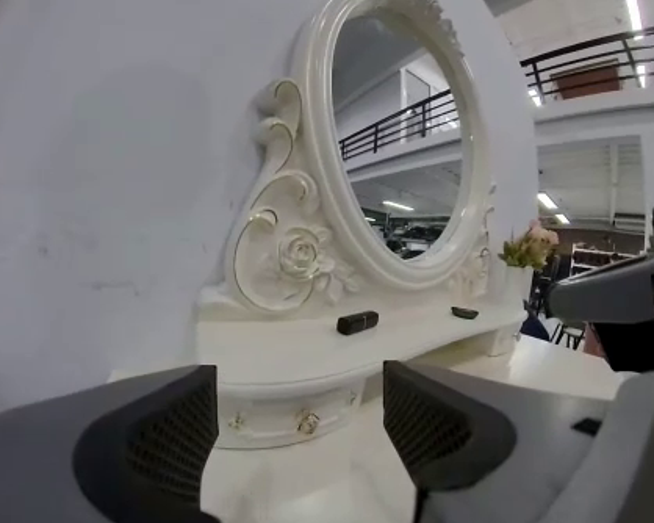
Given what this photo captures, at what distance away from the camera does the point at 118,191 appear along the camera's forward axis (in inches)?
8.65

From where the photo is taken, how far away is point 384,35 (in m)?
0.40

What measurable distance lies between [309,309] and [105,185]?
324 mm

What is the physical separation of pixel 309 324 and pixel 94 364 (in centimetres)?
31.3

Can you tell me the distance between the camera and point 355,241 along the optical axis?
1.164ft

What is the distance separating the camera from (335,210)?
32.9cm

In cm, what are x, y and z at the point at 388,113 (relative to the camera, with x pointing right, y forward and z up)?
(13.9, 44.8, 31.5)

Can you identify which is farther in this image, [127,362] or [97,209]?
[127,362]

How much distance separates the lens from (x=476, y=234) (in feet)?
1.80

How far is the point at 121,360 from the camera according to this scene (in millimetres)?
243

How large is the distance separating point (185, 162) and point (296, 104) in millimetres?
168

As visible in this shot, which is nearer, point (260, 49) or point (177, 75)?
point (177, 75)

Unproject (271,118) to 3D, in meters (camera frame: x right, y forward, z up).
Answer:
(-0.069, 0.266, 0.185)

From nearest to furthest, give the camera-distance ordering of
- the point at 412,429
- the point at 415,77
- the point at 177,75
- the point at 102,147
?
the point at 412,429 < the point at 102,147 < the point at 177,75 < the point at 415,77

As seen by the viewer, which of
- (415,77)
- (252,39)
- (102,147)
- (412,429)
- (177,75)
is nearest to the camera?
(412,429)

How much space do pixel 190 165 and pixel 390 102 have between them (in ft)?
1.41

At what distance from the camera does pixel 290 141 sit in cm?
28.4

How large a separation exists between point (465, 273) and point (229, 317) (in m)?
0.55

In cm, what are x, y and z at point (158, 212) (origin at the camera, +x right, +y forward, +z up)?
(-21.3, 25.1, 6.1)

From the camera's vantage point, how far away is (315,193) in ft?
1.03

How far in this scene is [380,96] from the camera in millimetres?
424

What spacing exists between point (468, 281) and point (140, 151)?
2.353 feet

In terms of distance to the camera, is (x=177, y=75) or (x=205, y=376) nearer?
(x=205, y=376)
